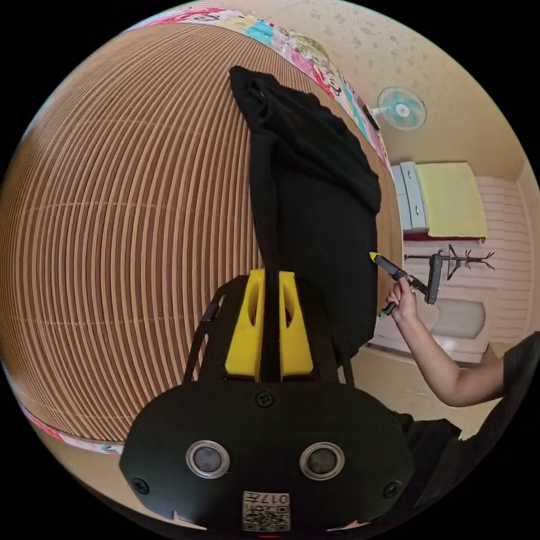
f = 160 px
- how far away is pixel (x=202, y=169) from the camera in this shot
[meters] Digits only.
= 0.141
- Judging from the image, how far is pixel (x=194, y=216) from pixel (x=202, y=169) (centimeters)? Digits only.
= 5.7
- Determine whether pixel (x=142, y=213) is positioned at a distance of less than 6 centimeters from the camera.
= no
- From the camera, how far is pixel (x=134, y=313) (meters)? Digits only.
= 0.108
